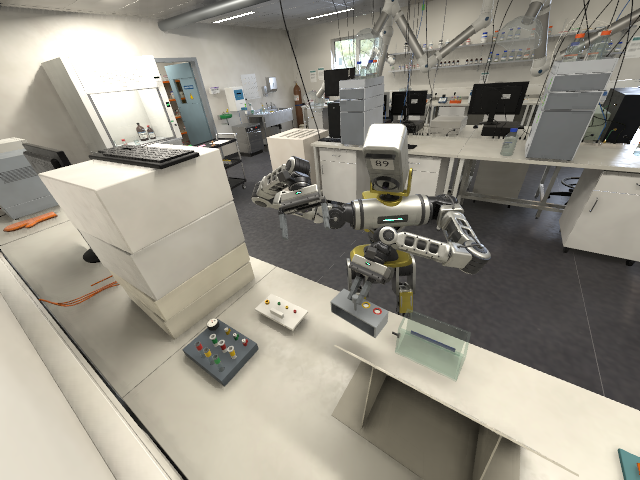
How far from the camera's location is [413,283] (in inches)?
51.28

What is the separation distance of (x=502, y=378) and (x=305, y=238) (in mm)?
2529

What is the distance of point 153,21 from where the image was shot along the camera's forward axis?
458.1cm

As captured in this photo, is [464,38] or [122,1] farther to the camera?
[122,1]

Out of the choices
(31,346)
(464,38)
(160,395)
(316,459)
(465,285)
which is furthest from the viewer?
(464,38)

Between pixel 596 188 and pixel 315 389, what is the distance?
2805mm

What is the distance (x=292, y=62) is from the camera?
7.546 metres

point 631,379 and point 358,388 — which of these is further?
point 631,379

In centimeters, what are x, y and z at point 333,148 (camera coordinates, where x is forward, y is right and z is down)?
(330.8, 17.4, -117.7)

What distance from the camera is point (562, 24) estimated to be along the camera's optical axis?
177.05 inches

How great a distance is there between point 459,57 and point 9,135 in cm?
788.7

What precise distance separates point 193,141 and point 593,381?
7829mm

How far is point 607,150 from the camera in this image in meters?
2.274

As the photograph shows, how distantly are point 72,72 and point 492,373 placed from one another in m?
5.243

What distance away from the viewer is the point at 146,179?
28.85 inches

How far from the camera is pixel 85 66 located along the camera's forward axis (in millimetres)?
3448

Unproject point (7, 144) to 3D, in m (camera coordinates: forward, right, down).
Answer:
(2.302, -2.797, -0.855)

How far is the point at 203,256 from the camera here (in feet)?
3.142

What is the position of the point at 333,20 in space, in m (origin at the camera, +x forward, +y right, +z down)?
(6.371, 0.334, -5.438)

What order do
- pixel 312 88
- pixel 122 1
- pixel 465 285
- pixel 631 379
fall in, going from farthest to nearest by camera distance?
1. pixel 312 88
2. pixel 122 1
3. pixel 465 285
4. pixel 631 379

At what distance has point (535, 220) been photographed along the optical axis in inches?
120.60

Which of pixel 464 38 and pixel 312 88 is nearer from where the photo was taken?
pixel 464 38

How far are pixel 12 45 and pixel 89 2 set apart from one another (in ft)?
3.778
